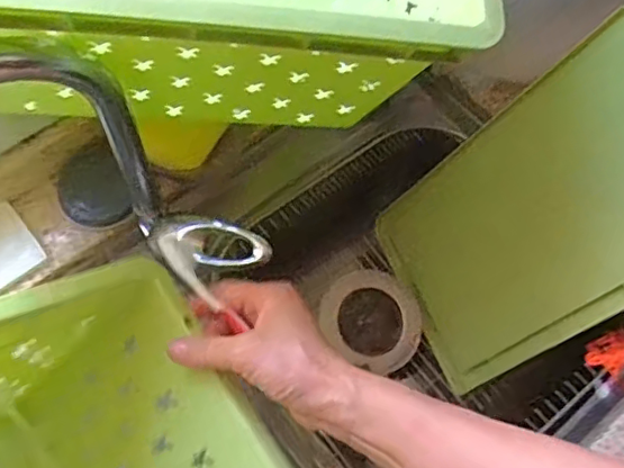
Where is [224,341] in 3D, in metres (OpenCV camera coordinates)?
(-0.057, 0.070, 0.425)

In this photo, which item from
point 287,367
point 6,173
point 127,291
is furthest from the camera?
point 6,173

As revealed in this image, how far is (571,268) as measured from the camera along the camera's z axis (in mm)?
648

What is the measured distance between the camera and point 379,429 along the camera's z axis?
391 mm

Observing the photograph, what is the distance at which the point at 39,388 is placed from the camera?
0.506 metres

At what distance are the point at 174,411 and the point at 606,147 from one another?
17.64 inches

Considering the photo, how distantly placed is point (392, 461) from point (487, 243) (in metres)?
0.361

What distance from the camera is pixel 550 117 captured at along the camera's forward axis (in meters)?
0.648

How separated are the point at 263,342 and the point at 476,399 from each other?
0.365 meters

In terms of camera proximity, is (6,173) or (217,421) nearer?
(217,421)

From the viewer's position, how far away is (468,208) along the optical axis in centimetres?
71.1

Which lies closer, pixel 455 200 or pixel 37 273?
pixel 37 273

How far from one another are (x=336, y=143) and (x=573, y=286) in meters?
0.276

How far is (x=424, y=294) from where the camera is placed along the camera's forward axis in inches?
28.99

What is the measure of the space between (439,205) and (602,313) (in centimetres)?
20.8

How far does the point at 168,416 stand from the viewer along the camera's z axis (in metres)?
0.483

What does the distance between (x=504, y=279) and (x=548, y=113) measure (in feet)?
0.577

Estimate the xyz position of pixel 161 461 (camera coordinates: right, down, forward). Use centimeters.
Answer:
(-11.4, 17.2, 49.0)

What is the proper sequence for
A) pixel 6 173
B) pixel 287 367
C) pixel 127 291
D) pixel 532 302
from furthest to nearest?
1. pixel 532 302
2. pixel 6 173
3. pixel 127 291
4. pixel 287 367

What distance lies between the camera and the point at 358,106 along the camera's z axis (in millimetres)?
509

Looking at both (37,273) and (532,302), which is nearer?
(37,273)

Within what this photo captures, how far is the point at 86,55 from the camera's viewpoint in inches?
15.38

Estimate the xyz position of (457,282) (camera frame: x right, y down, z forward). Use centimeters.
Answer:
(15.9, 5.4, 71.9)
